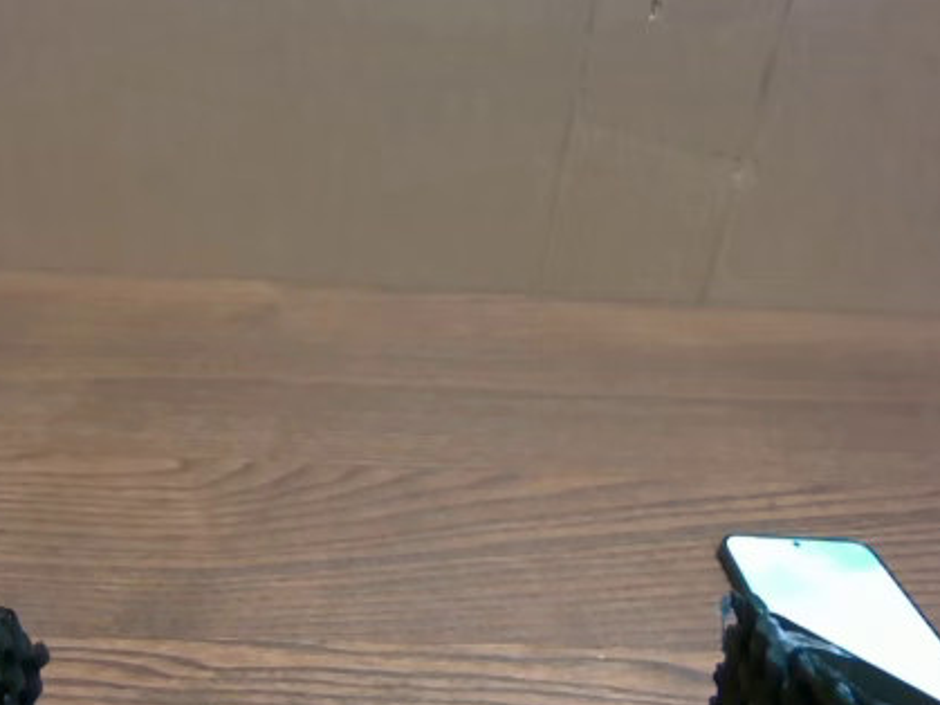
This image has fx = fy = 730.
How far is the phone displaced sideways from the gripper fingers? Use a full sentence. Lining my fingers up with the phone takes a sideways move of 20.5cm right.
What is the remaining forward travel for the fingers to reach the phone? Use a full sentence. Only counting the approach direction, the phone is forward of the fingertip plane by 19.2cm.
